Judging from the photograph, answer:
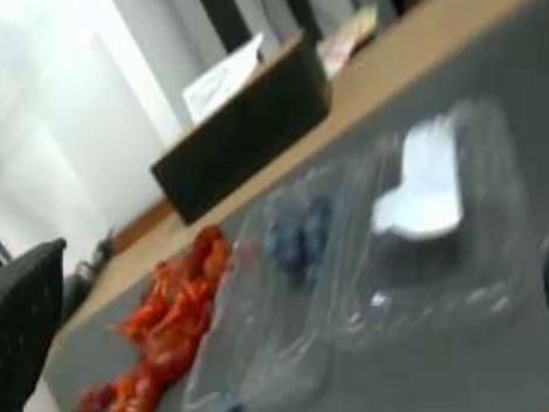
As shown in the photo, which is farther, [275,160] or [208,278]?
[275,160]

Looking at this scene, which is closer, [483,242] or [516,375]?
[516,375]

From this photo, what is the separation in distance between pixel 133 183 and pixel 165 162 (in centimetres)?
18.3

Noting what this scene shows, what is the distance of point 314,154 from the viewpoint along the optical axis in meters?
0.636

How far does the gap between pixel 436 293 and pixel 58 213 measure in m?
0.773

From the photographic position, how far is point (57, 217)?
95.2 cm

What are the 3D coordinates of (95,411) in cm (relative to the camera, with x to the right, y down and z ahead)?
(-14.9, 12.8, 46.8)

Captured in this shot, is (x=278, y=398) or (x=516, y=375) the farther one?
(x=278, y=398)

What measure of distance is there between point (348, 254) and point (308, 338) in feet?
0.227

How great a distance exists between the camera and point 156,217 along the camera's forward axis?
0.885 meters

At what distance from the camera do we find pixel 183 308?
48.6 cm

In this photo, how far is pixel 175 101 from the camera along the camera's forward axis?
2.850 ft

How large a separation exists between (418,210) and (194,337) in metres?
0.207

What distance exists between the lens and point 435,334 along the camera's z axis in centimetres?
30.2

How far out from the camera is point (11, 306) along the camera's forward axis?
0.097 metres

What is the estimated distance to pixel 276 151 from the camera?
71.5 centimetres

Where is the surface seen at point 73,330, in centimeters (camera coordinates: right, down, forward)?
(-27.3, 12.6, 76.3)

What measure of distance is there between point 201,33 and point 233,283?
58.2cm

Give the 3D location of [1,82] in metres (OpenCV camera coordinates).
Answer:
(-0.426, -0.145, 0.885)

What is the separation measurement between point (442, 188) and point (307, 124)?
368mm

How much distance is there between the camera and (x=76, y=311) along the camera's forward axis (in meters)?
0.818

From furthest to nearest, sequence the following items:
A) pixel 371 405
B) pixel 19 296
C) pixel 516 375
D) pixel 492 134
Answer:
pixel 492 134 > pixel 371 405 > pixel 516 375 > pixel 19 296

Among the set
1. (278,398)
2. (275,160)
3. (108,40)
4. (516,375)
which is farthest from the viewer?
(108,40)
